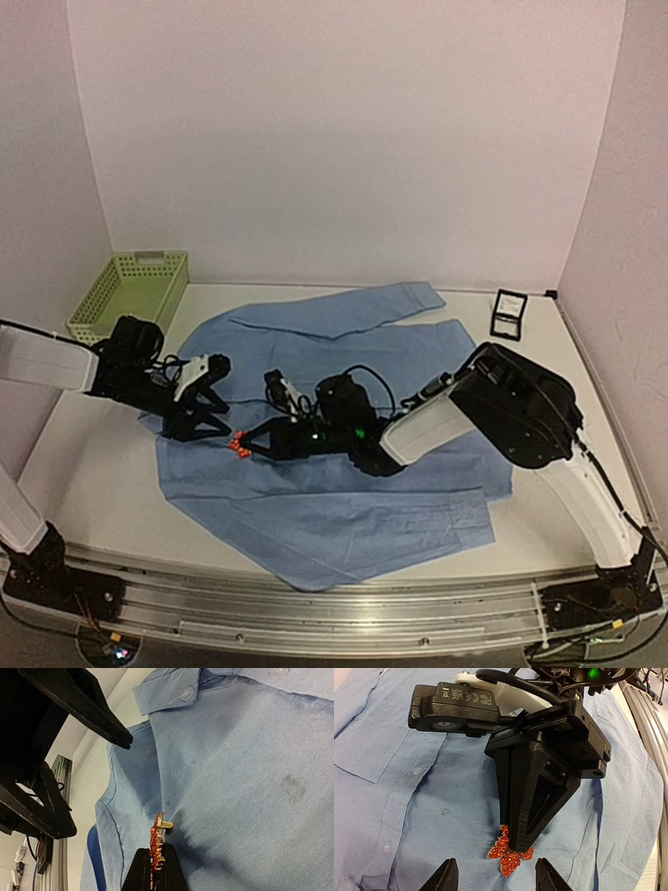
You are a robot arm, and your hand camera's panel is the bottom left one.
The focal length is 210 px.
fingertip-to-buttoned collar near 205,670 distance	145mm.
